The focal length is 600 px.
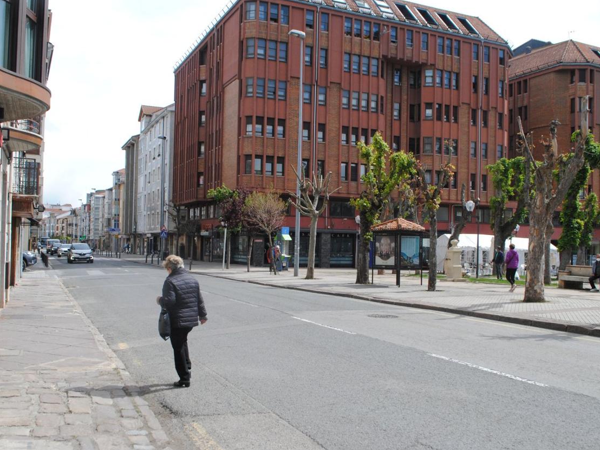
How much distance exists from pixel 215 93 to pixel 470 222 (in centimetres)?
2663

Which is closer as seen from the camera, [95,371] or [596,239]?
[95,371]

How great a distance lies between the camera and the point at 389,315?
15003 mm

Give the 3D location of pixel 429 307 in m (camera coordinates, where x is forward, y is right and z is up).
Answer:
(17.09, 3.69, -2.35)

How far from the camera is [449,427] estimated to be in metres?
5.47

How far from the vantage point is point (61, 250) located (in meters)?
73.5

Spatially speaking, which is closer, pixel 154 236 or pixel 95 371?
pixel 95 371

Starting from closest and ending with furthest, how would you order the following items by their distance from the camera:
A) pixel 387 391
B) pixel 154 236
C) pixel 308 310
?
pixel 387 391
pixel 308 310
pixel 154 236

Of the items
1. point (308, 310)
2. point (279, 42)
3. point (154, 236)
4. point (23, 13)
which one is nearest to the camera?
point (23, 13)

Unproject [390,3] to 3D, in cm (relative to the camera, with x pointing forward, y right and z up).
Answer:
(5610, 846, 2064)

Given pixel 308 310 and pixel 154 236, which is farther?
pixel 154 236

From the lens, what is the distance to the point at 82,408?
6029 mm

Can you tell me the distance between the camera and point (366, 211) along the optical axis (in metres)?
27.0

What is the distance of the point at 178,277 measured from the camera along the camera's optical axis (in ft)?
23.6

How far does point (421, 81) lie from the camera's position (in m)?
55.1

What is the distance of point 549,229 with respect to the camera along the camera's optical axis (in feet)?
81.0

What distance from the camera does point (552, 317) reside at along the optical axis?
14.0m

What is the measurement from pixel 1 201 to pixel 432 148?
45148mm

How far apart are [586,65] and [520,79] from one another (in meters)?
7.16

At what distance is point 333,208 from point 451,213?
38.4ft

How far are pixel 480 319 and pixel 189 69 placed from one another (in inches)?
2100

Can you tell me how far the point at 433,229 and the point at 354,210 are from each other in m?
28.9

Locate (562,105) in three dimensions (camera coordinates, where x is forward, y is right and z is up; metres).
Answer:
(63.01, 27.66, 12.53)
